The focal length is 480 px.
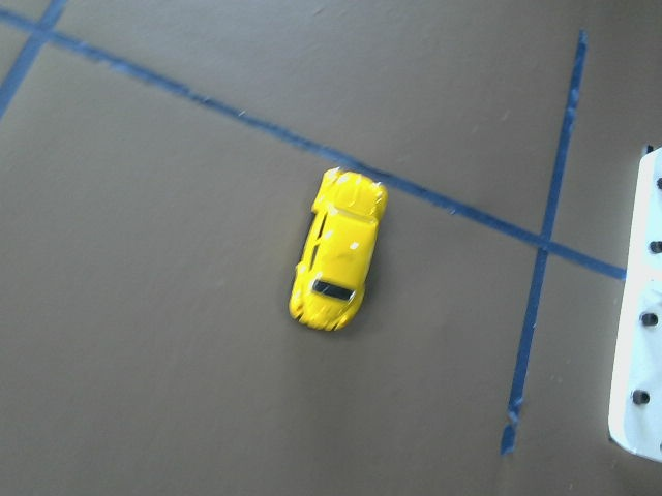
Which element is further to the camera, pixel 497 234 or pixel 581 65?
pixel 581 65

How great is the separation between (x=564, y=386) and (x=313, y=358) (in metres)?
0.193

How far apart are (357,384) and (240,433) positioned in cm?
8.1

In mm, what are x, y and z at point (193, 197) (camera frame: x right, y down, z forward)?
(-91, -35, 320)

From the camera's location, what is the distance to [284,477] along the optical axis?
0.982ft

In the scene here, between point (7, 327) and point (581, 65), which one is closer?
point (7, 327)

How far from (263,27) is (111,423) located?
289 mm

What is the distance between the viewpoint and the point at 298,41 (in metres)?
0.363

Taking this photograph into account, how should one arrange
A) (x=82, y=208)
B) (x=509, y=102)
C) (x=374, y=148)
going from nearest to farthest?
(x=82, y=208)
(x=374, y=148)
(x=509, y=102)

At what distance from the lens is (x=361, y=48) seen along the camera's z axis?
0.376 m

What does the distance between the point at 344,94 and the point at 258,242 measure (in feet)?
0.437

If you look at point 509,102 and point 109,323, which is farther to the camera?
point 509,102

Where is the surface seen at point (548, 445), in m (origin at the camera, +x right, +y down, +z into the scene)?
(0.157, 0.141, 0.348)

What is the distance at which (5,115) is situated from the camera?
30.1 cm

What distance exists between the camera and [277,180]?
1.106 ft

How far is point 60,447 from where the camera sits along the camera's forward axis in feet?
0.894

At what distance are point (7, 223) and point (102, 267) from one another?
0.199 ft

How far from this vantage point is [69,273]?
292 millimetres

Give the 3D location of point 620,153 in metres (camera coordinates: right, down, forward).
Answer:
(0.252, -0.085, 0.419)

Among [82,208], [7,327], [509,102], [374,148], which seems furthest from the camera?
[509,102]

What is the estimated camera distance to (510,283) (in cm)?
36.7

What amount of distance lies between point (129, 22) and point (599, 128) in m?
0.387

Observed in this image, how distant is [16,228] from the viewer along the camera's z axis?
11.40 inches
